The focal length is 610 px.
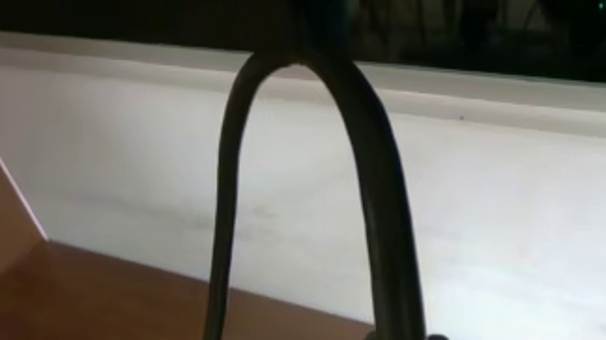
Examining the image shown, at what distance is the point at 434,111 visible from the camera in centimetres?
61.9

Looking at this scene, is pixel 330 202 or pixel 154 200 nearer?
pixel 330 202

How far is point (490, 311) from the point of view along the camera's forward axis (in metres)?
0.74

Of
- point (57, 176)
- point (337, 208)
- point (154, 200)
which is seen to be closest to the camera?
point (337, 208)

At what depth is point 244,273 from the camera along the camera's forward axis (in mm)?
966

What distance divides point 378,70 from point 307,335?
412 mm

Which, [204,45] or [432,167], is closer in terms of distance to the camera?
[432,167]

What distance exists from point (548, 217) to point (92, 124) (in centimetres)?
64.0

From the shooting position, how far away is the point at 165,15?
823 mm

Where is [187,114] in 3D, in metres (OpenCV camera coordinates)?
(-0.141, -0.071, 0.808)

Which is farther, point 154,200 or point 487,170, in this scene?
point 154,200

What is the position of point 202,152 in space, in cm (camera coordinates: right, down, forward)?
(-12.7, -2.4, 83.9)

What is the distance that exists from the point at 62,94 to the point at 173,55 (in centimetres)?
19.4

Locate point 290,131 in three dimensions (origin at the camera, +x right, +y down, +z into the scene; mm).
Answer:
(-12, -46, 737)

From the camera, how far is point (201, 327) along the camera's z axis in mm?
943

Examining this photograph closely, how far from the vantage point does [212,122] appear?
2.610 ft

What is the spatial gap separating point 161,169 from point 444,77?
446 mm

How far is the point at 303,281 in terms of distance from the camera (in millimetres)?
900

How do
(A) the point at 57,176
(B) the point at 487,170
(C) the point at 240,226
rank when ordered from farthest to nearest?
(A) the point at 57,176 > (C) the point at 240,226 > (B) the point at 487,170

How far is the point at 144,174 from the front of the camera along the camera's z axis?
93.1 cm

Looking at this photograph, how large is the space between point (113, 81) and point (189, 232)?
257mm

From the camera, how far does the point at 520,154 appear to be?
59.0cm

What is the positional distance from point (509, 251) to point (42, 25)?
28.85 inches
